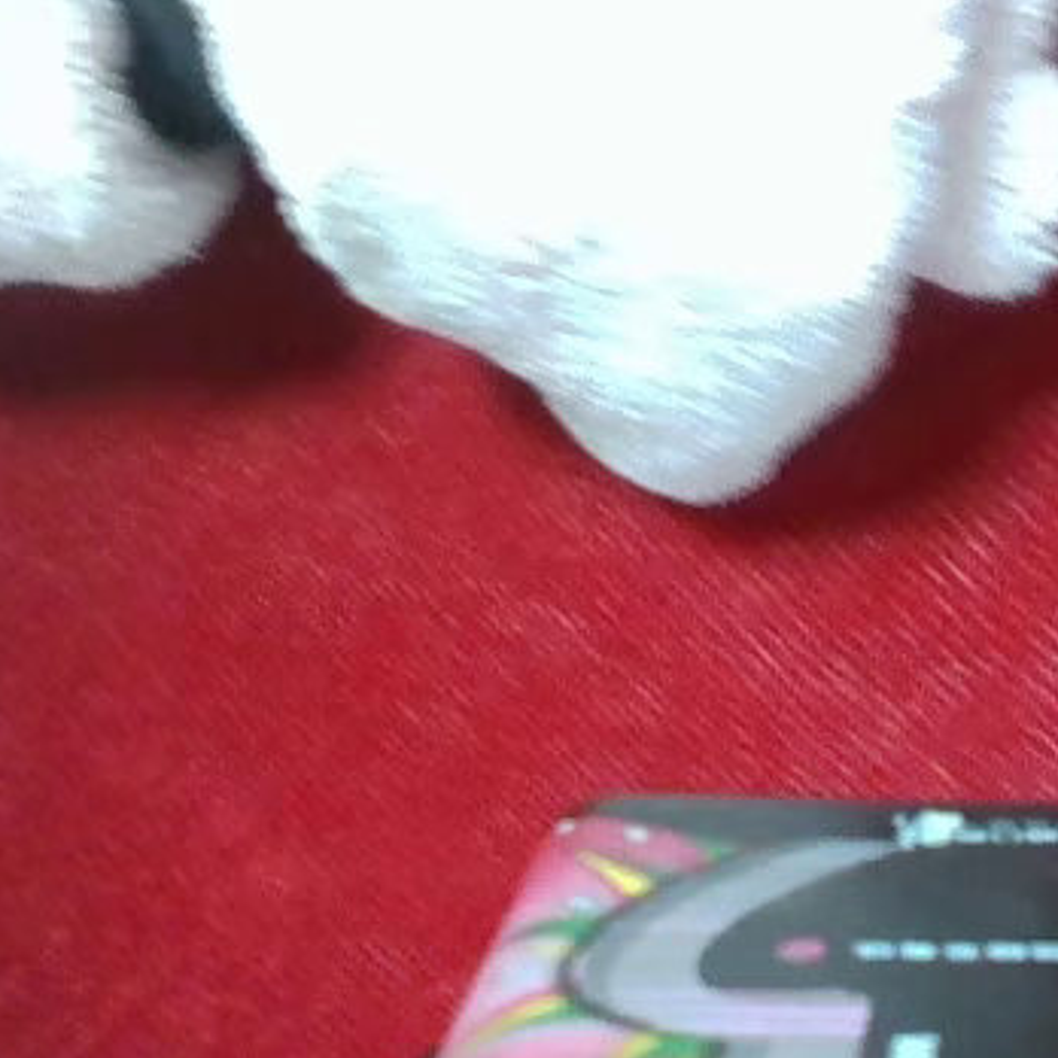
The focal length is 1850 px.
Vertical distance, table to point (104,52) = 0.062 m
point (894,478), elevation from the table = 0.000 m
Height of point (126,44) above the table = 0.060 m
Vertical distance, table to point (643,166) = 0.070 m
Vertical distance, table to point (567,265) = 0.065 m
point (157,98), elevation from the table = 0.054 m
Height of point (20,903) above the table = 0.000 m
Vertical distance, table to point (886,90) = 0.071 m
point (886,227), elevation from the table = 0.065 m
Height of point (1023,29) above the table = 0.053 m
